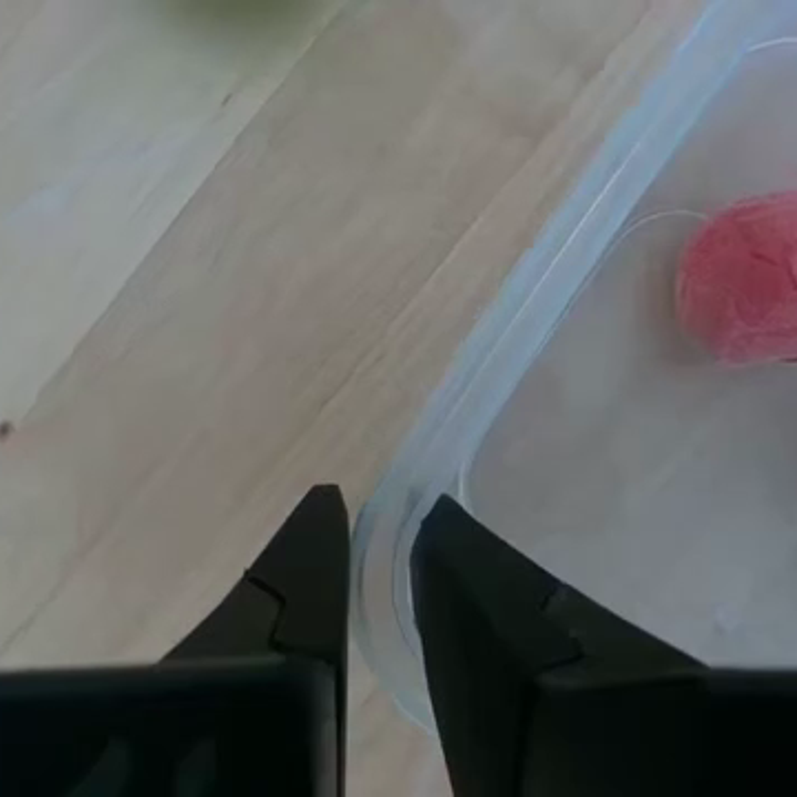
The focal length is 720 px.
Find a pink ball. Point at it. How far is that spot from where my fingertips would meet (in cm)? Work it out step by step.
Where the fingertips would meet: at (392, 532), depth ~ 11.0 cm
Pink ball: at (778, 275), depth ~ 11.9 cm
Forward = object depth - fingertip depth = 11.9 - 11.0 = 0.9 cm
Right of the fingertips ~ 6.6 cm
Down from the fingertips ~ -4.1 cm
Distance = sqrt(forward**2 + right**2 + down**2) = sqrt(0.9**2 + 6.6**2 + (-4.1)**2) = 7.8 cm
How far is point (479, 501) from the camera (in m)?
0.146
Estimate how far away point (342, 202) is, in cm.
14.2
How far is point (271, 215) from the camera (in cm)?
14.2
